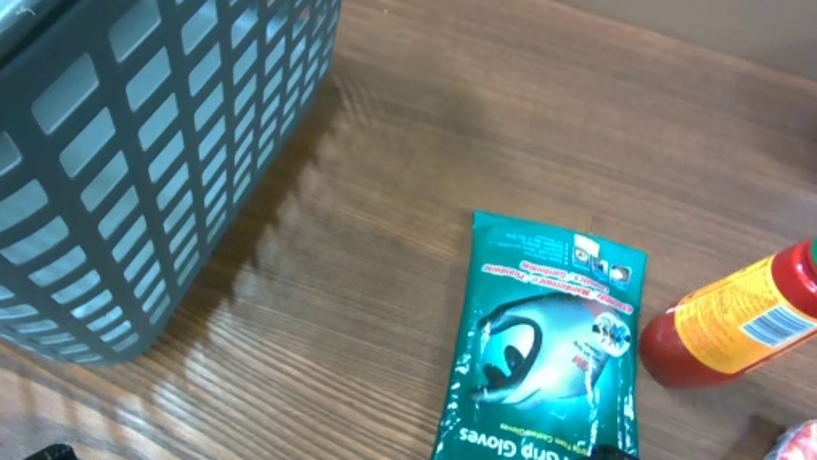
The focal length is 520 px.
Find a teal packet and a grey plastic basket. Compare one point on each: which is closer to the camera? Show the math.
Teal packet: at (539, 398), depth ≈ 35.5 cm
Grey plastic basket: at (32, 192), depth ≈ 16.8 cm
Depths: 16.8 < 35.5
Answer: grey plastic basket
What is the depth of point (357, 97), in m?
0.496
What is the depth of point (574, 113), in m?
0.506
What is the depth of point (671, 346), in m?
0.360
